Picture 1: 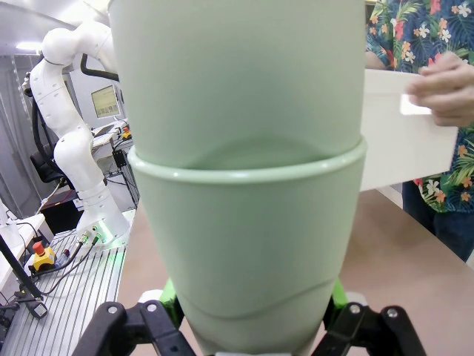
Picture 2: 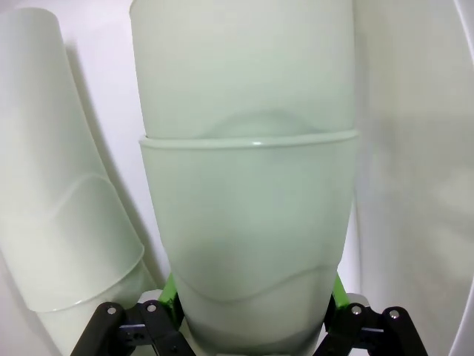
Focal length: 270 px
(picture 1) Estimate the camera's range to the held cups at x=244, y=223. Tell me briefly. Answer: Depth: 2.4 inches.
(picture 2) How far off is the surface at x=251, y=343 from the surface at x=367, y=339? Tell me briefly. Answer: approx 1.8 inches
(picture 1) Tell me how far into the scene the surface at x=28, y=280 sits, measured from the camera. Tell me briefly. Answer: 18.9 inches or so.
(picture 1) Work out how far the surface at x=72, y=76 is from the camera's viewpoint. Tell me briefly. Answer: 119.3 inches, roughly.
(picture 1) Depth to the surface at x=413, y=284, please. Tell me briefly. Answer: The surface at x=413, y=284 sits about 13.1 inches away.
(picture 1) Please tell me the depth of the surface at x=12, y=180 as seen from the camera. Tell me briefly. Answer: Estimated at 116.2 inches.
